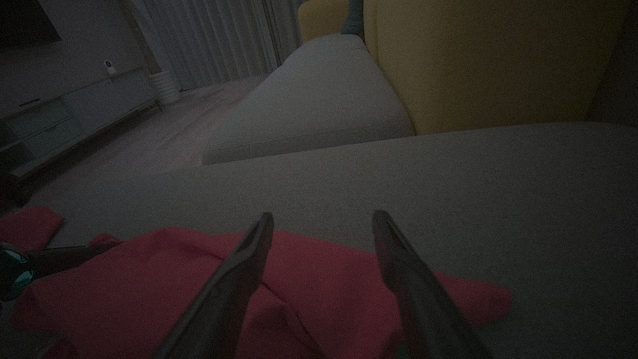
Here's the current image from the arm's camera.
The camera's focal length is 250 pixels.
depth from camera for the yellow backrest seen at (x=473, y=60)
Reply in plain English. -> Around 0.414 m.
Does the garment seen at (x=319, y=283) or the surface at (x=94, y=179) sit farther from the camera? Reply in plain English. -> The surface at (x=94, y=179) is the more distant one.
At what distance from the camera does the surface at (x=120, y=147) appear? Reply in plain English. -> It's roughly 2.031 m from the lens.
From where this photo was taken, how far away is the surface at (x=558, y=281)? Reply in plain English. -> Roughly 0.168 m from the viewpoint.
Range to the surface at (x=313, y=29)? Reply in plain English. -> About 2.396 m from the camera.
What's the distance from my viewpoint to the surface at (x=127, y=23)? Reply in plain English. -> The camera is 2.773 m from the surface at (x=127, y=23).
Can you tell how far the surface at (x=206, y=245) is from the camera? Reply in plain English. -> Looks like 0.212 m.
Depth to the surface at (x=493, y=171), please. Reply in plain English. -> That's 0.274 m.
